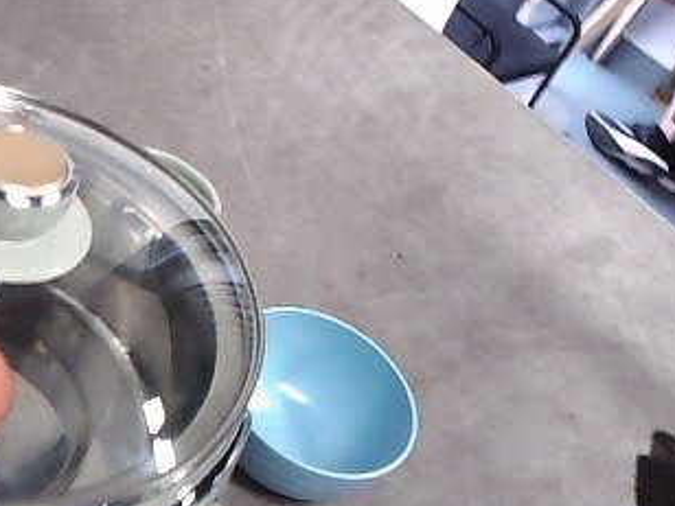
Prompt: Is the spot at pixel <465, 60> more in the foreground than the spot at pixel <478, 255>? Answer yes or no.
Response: No

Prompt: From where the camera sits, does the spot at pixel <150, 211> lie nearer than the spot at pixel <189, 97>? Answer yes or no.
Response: Yes

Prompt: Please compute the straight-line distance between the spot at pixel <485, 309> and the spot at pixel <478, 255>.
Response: Approx. 2.7 inches

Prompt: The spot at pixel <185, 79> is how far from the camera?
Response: Approx. 32.4 inches

